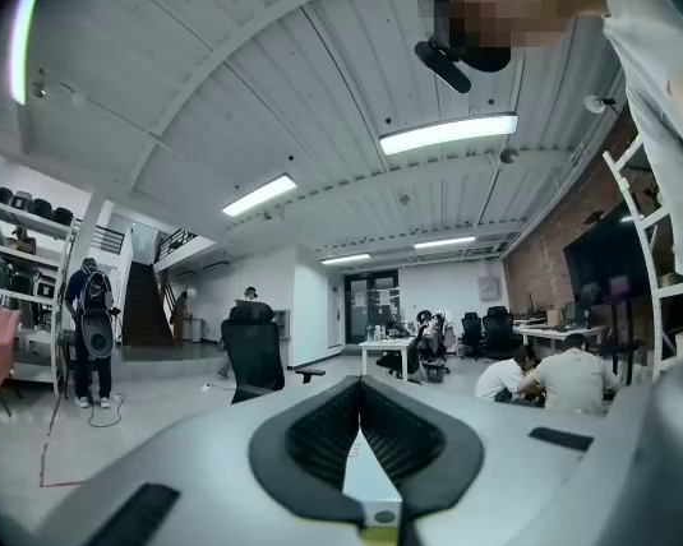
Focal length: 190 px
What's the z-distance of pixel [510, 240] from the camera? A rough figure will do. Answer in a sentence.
Seen from the camera, pixel [510, 240] lies at a depth of 348cm.
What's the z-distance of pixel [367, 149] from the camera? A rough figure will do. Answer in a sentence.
Seen from the camera, pixel [367, 149] lies at a depth of 192cm.
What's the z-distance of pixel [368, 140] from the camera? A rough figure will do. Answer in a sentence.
Seen from the camera, pixel [368, 140] lies at a depth of 180cm.
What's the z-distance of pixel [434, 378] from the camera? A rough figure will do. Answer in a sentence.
Seen from the camera, pixel [434, 378] lies at a depth of 254cm.
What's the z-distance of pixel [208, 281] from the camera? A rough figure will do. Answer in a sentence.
Seen from the camera, pixel [208, 281] lies at a depth of 500cm.
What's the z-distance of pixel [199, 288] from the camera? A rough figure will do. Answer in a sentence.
Seen from the camera, pixel [199, 288] lies at a depth of 507cm.
